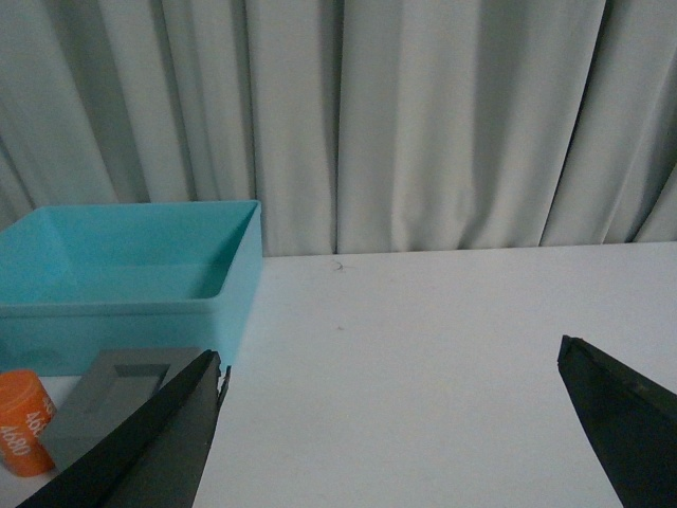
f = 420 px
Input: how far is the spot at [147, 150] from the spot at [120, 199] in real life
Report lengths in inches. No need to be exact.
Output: roughly 4in
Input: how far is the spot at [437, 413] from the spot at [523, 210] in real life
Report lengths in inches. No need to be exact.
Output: roughly 14in
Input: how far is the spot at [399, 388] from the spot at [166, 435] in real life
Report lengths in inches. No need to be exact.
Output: roughly 15in
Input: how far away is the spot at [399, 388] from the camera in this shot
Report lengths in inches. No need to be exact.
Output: roughly 17in
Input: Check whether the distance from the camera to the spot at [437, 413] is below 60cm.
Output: yep
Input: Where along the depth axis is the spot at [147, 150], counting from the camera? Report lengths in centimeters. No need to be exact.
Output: roughly 55cm
